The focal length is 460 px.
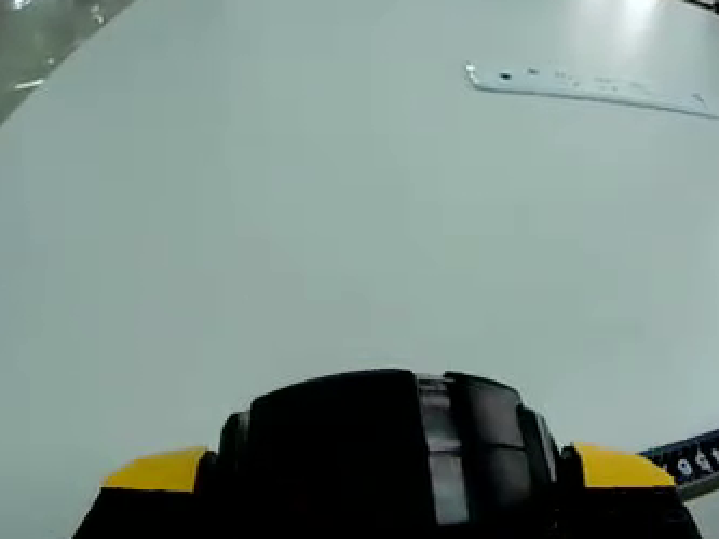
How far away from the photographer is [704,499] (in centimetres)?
12.8

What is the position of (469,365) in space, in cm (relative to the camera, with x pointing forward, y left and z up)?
(18.0, -4.5, -4.0)

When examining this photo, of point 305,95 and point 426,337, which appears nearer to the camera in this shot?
point 426,337

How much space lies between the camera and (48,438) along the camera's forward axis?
153 mm

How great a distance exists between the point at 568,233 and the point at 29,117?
1.514ft

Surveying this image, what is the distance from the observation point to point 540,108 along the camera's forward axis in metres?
0.315

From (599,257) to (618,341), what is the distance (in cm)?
5.3

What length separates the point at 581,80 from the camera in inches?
13.98

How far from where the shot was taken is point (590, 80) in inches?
13.98

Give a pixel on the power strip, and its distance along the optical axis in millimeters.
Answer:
(594,91), 342 millimeters

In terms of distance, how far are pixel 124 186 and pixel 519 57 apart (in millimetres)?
360

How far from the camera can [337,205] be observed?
0.243 m

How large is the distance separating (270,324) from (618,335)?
0.520 ft

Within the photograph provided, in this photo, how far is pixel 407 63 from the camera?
1.187 feet

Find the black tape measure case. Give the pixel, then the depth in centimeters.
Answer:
(385, 477), 7.4 centimeters

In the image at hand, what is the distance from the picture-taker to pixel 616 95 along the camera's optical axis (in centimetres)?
34.0

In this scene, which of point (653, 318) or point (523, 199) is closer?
point (653, 318)

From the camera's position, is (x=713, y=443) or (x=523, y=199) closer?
(x=713, y=443)

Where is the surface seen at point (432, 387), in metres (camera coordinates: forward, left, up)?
(0.085, -0.014, -0.023)
